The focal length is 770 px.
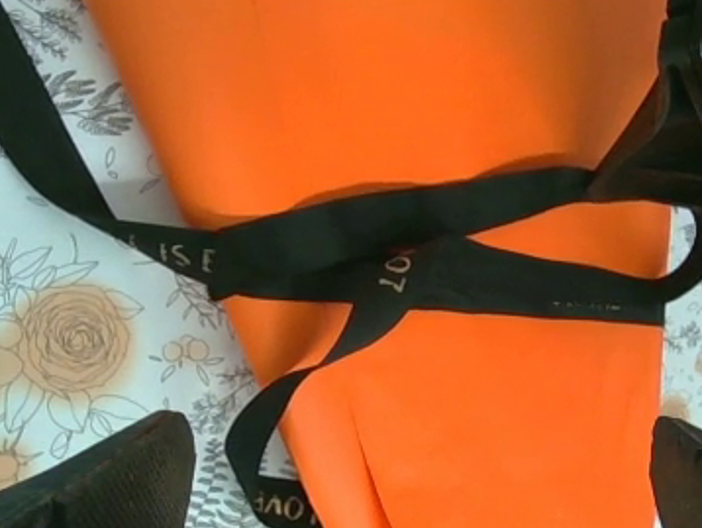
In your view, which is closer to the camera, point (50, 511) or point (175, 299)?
point (50, 511)

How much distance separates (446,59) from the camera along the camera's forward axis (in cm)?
34.7

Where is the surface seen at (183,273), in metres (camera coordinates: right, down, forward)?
(-0.065, 0.004, 0.307)

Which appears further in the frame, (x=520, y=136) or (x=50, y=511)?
(x=520, y=136)

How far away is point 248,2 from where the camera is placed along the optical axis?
300mm

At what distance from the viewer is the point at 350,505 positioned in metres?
0.316

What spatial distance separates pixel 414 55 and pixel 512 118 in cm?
6.1

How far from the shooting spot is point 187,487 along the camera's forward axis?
14.6 centimetres

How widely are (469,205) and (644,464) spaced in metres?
0.168

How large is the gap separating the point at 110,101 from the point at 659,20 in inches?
11.15

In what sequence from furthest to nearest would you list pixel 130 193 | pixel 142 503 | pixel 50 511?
pixel 130 193 → pixel 142 503 → pixel 50 511

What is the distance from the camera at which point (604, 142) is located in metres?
0.399

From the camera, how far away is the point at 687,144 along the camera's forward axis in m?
0.323

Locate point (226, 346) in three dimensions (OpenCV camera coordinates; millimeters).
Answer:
(-53, 36, 332)

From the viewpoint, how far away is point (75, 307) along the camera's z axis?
0.996ft

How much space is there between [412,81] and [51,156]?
0.149 meters

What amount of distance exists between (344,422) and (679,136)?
18.6 centimetres

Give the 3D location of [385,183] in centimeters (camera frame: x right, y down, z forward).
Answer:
(1.5, -3.4, 33.4)

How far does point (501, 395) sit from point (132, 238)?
178mm

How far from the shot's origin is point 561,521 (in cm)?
35.6

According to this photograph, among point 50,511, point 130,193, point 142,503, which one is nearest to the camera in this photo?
point 50,511

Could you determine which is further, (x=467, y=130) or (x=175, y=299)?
(x=467, y=130)

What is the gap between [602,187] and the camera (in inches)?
14.64
